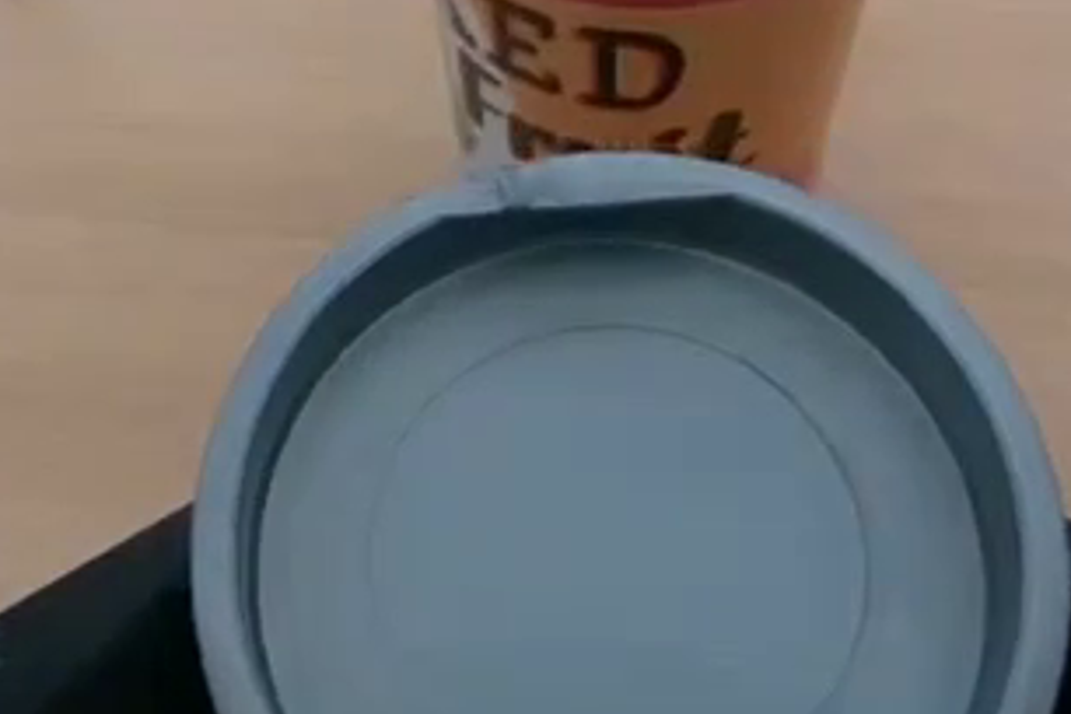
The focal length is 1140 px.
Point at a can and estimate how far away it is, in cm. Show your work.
Pixel: (635, 582)
Edges: (193, 555), (1065, 545)
Apparent size = sqrt((1065 - 193)^2 + (555 - 545)^2) = 872 px
True size: about 6.1 cm
Depth = focal length * true size / apparent size = 1140 * 6.1 / 872 = 8.0 cm
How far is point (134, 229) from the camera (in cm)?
21.6
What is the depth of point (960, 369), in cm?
8.5
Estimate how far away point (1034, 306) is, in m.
0.195
